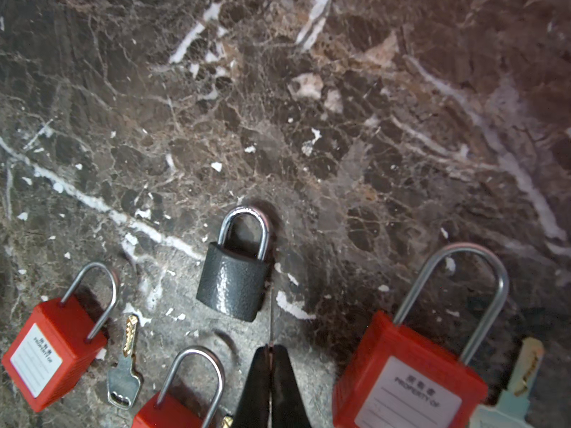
estimated depth of pixel (145, 30): 13.7 cm
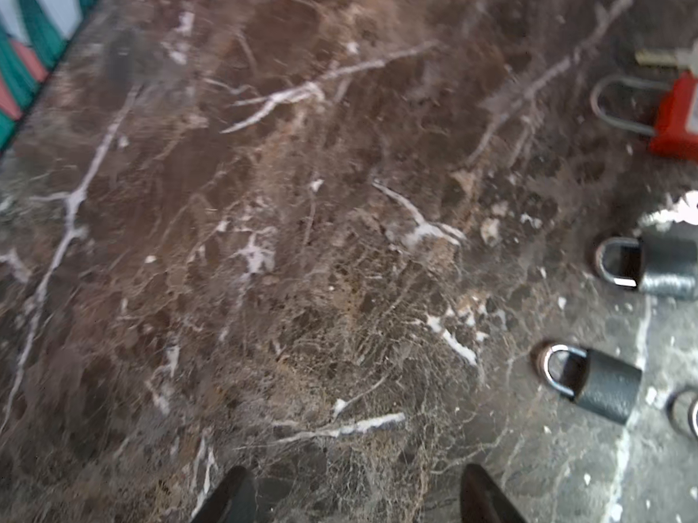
estimated depth of pixel (295, 413): 25.7 cm
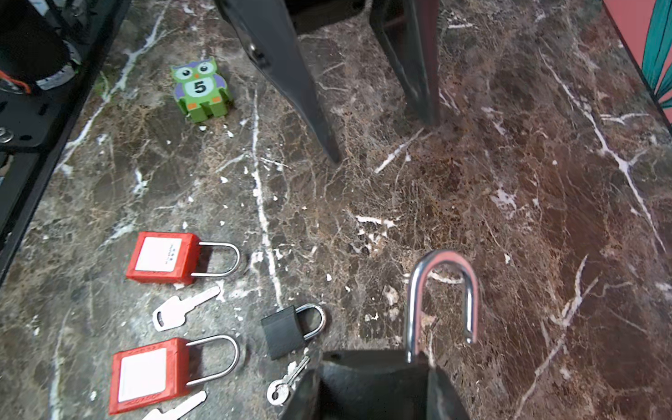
estimated depth of pixel (17, 215): 32.4 cm
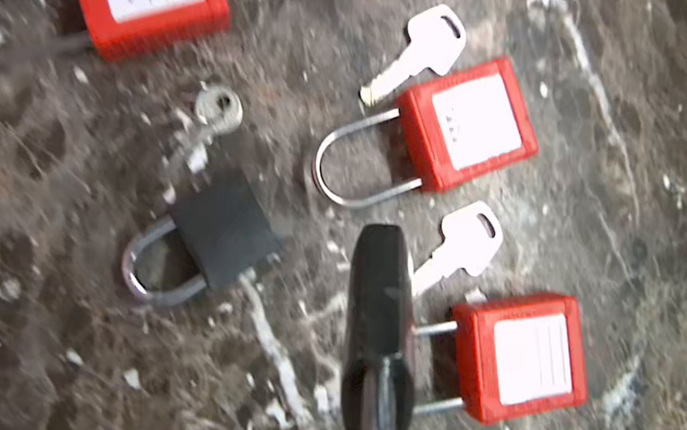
estimated depth of pixel (453, 232): 22.1 cm
